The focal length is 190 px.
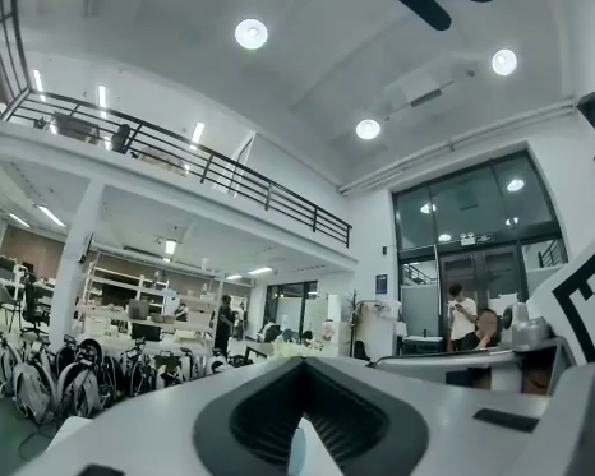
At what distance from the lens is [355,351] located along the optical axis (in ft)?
12.19

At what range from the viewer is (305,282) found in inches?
230.41

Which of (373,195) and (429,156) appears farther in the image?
(373,195)

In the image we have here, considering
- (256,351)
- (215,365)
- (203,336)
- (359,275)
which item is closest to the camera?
(256,351)

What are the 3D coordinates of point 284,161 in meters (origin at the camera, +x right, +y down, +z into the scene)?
(-0.313, -1.801, 4.435)

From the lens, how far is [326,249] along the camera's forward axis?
13.506 feet

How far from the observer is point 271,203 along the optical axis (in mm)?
3830

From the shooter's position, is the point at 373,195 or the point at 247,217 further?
the point at 373,195

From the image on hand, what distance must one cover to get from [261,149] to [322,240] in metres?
2.39

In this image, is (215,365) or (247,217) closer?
(215,365)

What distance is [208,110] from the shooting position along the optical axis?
14.034 feet

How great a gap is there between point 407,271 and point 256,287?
4865 mm

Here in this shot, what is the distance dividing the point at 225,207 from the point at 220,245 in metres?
1.53

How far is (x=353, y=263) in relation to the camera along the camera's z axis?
4.61m

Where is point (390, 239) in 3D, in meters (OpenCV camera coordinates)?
(2.170, -0.006, 4.277)

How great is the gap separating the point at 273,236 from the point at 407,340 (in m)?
3.29

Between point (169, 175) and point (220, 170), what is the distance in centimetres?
114.9

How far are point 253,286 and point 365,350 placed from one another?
4304 mm

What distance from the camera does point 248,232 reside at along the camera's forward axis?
3.16 meters

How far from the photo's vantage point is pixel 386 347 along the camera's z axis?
3.38 metres

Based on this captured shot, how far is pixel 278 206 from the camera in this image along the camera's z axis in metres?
3.93

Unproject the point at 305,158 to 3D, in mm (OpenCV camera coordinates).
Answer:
(198, -1952, 4643)

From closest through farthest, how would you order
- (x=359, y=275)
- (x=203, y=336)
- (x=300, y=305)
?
(x=203, y=336) < (x=359, y=275) < (x=300, y=305)
